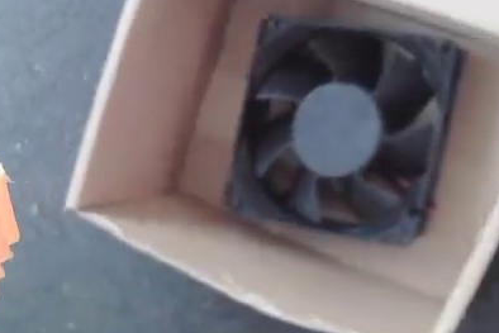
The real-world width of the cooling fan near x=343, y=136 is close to 9 centimeters.
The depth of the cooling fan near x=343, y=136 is 31 centimeters.
